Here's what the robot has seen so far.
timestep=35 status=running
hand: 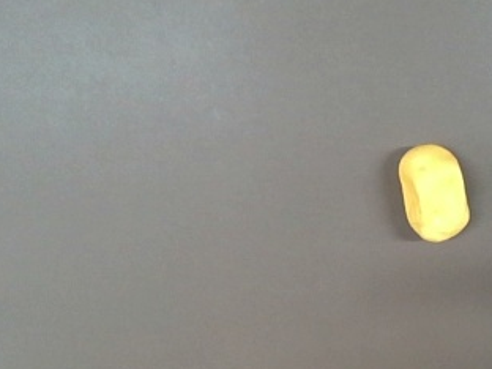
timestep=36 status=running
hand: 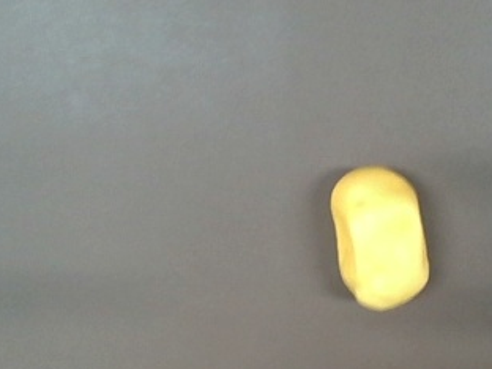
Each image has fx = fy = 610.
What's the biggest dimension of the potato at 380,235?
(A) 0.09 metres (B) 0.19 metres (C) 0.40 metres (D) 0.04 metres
A
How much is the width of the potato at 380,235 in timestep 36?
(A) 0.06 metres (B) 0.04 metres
A
